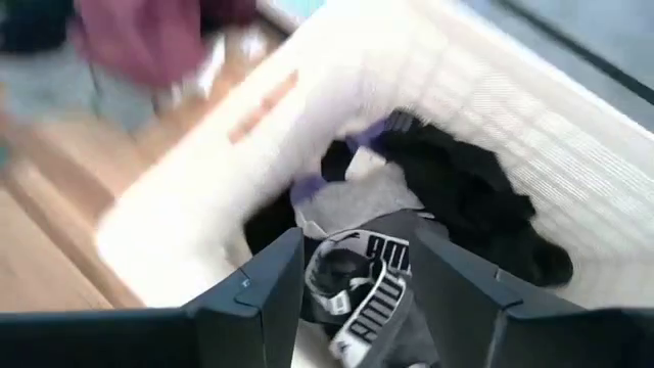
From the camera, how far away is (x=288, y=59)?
0.807 feet

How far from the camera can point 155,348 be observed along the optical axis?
3.5 centimetres

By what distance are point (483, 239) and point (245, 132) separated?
25.5cm

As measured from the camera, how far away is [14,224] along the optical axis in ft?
1.339

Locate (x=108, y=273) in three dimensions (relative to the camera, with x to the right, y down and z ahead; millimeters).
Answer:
(-273, 109, 398)

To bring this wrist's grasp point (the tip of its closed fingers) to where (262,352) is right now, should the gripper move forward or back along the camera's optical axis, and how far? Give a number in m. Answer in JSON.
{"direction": "back", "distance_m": 0.051}

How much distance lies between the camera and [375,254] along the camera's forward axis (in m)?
0.294

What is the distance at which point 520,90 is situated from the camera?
0.866ft

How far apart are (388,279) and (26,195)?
18.29 inches

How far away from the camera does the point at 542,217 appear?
1.162 ft

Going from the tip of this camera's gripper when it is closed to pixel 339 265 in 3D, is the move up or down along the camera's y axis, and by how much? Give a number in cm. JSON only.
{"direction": "down", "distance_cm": 5.4}

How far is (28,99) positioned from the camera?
1.447 ft

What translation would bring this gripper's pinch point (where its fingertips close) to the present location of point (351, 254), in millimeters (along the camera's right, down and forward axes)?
(6, 45, 189)

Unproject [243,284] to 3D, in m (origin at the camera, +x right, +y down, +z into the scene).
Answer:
(-0.018, 0.020, 0.066)

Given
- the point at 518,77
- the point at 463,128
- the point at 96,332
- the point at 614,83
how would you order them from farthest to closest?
the point at 614,83
the point at 463,128
the point at 518,77
the point at 96,332

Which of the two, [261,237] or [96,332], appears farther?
[261,237]

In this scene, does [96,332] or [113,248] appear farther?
[113,248]

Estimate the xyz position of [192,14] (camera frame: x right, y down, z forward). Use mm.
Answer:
(-188, -226, 440)

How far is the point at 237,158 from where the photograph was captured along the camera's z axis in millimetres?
284

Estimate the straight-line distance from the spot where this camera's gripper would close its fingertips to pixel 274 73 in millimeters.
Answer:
175

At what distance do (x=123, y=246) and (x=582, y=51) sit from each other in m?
1.956

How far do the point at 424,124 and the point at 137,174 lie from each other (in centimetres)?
36.8

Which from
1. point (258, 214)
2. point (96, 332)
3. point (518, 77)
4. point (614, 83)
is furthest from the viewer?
point (614, 83)

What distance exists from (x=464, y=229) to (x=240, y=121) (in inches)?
9.50

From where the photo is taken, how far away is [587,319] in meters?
0.043

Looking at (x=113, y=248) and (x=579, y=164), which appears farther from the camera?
(x=579, y=164)

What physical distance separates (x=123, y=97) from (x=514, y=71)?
0.443 metres
